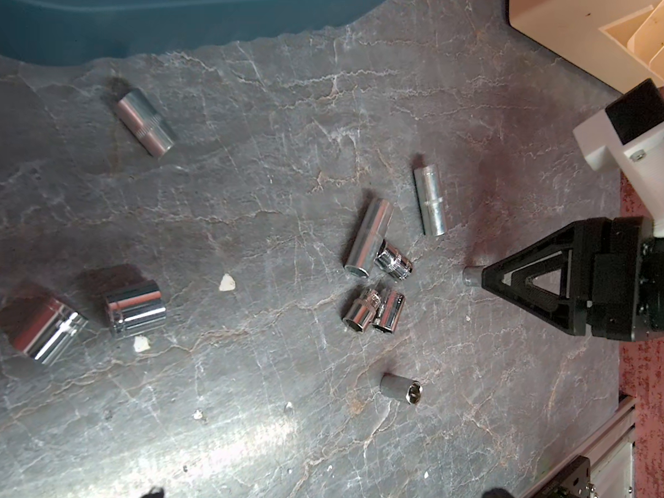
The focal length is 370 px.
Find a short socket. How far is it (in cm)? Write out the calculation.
Location: (362, 313)
Opposite edges: (350, 327), (378, 293)
Size in the image = sqrt((378 - 350)^2 + (327 - 293)^2) = 44 px
Actual size: about 2.8 cm
Depth = focal length * actual size / size in the image = 370 * 2.8 / 44 = 23.5 cm
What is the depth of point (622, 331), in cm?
20.7
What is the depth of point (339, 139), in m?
0.233
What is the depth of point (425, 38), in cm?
27.7
